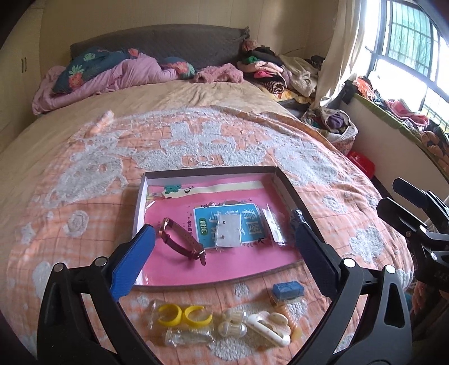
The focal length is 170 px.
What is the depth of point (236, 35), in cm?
147.1
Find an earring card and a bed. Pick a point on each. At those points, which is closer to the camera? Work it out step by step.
Earring card: at (229, 234), depth: about 27.3 cm
Bed: at (196, 140), depth: about 51.3 cm
Depths: 27.3 < 51.3
Answer: earring card
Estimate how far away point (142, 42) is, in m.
1.266
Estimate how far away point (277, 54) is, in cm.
168.3
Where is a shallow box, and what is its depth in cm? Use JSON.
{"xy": [283, 185], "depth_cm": 37.3}
